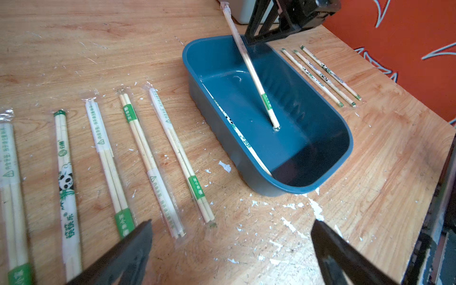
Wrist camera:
**how far ahead of the gripper tips is the blue storage box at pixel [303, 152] along its axis
Measure in cm.**
16 centimetres

**To get my fingers lined up with the blue storage box, which way and how far do I move sideways (cm)?**
right: 12 centimetres

